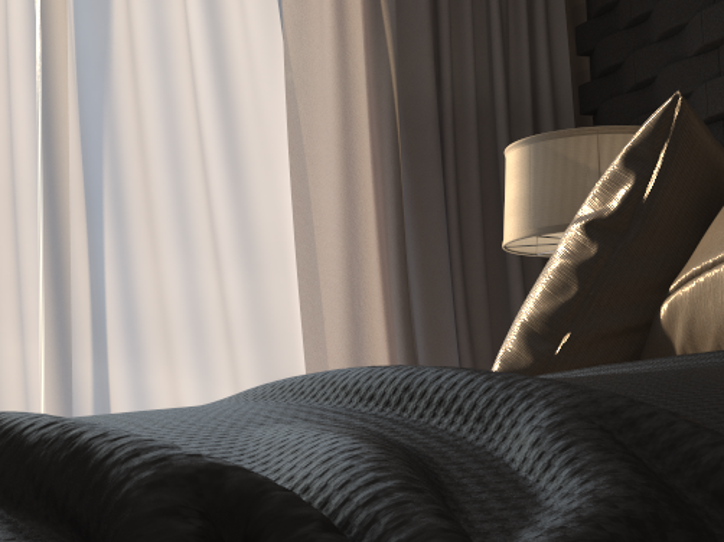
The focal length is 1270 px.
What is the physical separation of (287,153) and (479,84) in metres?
0.72

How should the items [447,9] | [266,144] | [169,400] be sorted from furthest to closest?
[447,9] → [266,144] → [169,400]

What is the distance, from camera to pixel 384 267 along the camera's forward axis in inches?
153

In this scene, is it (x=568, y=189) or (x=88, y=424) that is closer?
(x=88, y=424)

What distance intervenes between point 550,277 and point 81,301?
6.86 feet

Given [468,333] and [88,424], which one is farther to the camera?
[468,333]

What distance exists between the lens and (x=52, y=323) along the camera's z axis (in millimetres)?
3525

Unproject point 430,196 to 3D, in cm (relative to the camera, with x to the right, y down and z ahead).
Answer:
(21, -23, 392)

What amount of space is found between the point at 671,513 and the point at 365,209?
3.49 metres

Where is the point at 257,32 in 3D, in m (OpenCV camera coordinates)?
(-0.30, -0.70, 3.86)

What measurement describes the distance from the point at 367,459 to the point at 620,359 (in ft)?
4.11

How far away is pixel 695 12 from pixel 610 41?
0.48 m

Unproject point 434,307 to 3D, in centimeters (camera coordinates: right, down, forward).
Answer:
(22, 11, 386)

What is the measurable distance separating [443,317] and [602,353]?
2292 millimetres

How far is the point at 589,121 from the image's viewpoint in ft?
13.9

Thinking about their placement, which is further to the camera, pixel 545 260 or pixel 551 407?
pixel 545 260

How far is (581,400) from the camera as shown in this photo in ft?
1.32

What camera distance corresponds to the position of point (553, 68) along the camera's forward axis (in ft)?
13.8

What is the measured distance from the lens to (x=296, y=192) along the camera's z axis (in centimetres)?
380

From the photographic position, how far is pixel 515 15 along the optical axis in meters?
4.20

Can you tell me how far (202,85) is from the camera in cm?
379

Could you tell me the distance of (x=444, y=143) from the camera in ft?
13.1

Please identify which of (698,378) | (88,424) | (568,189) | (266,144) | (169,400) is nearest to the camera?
(88,424)
